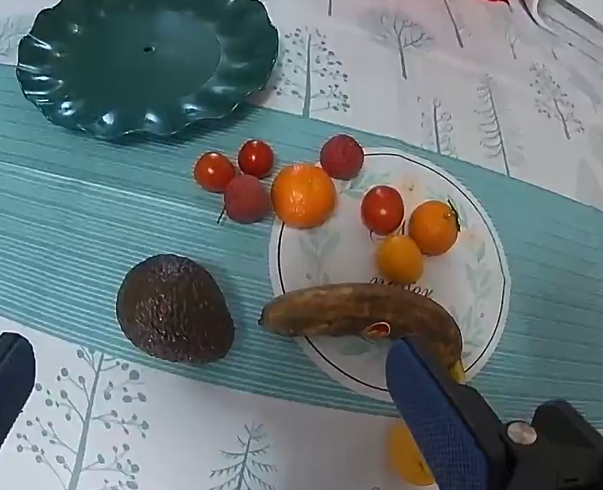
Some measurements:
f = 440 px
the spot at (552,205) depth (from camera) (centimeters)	39.3
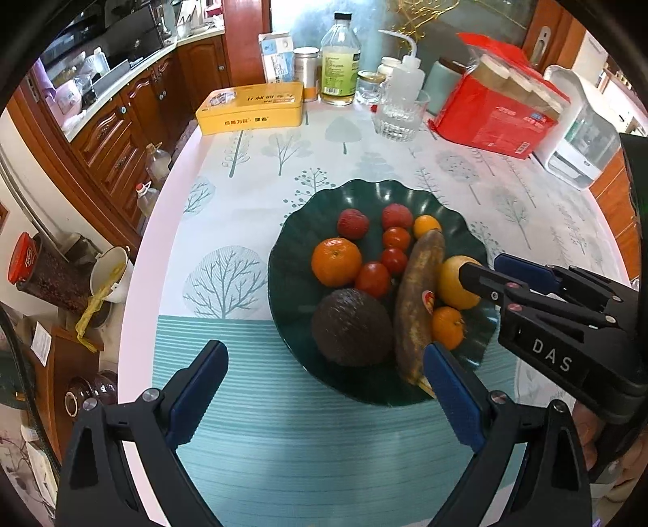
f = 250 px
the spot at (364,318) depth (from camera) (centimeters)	17.4
